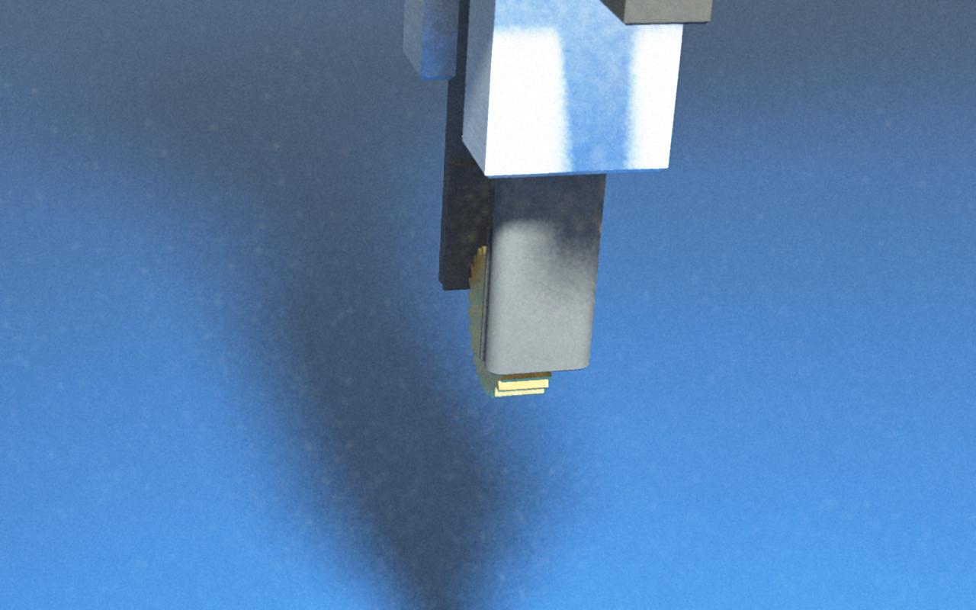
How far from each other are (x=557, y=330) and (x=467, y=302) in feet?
1.350

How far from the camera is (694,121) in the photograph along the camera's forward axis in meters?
1.058

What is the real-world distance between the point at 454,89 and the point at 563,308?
4.9cm

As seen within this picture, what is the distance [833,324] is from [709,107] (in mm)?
417

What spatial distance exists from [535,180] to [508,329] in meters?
0.029

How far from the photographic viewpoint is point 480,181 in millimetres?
350

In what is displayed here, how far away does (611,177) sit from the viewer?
934 millimetres

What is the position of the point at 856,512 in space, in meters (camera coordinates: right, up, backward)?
(0.109, -0.061, -0.534)

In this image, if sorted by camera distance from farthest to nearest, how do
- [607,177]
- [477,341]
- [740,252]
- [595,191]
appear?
[607,177] → [740,252] → [477,341] → [595,191]

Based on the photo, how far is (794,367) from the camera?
0.655 metres

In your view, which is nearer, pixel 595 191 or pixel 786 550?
pixel 595 191

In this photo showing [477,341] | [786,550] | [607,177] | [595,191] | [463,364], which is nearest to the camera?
[595,191]

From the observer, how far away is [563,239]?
319 millimetres

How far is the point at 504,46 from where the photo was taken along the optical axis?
288 millimetres

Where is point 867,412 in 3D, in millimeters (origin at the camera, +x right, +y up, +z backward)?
(128, -36, -610)

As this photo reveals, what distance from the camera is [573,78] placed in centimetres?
29.4

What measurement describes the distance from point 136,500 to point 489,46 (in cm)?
30.4

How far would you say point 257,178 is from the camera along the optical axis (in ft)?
3.121

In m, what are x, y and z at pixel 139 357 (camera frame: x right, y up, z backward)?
(-0.131, -0.020, -0.683)

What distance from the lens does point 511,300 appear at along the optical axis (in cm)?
32.2

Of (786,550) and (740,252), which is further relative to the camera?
(740,252)

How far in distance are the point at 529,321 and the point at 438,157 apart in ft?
2.192
